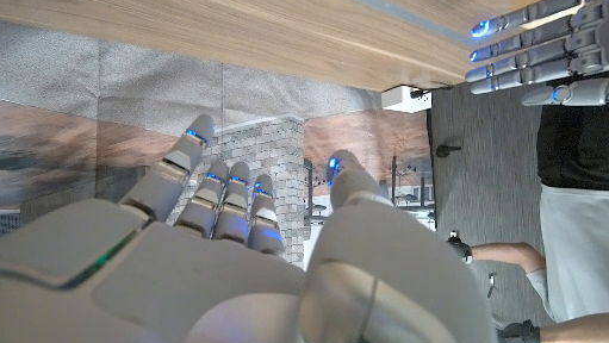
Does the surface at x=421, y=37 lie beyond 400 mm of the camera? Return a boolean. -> True
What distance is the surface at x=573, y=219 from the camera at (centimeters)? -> 94.9
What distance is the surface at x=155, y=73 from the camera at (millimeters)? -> 475
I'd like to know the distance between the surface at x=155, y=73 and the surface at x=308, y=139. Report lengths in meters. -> 0.377
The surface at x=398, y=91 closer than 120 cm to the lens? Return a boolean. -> True
